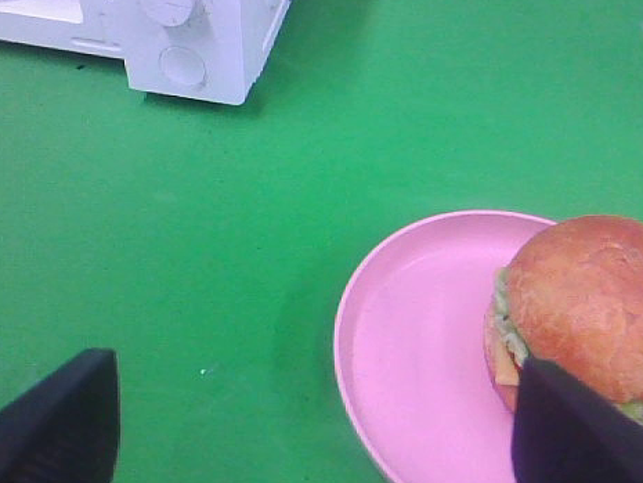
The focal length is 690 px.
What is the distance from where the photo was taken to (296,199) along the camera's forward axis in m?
0.483

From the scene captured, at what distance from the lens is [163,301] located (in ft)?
1.393

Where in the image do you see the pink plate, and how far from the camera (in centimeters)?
[414,386], 38.0 centimeters

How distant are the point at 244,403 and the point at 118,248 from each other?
0.464ft

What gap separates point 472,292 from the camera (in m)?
0.420

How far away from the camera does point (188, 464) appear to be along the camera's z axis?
359 mm

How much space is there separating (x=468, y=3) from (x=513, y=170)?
23.0 centimetres

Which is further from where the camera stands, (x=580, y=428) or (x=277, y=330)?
(x=277, y=330)

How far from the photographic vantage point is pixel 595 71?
59.2 cm

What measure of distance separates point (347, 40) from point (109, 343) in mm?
348

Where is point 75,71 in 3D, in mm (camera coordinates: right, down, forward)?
(-203, -141, 572)

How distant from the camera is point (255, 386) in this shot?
1.273 feet

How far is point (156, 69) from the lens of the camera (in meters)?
0.518

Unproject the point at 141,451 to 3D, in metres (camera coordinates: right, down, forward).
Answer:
(-0.093, 0.109, 0.364)

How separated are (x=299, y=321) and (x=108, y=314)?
0.376ft

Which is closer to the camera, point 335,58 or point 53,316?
point 53,316

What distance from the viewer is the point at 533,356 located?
31.5 centimetres

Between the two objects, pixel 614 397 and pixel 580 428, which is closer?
pixel 580 428
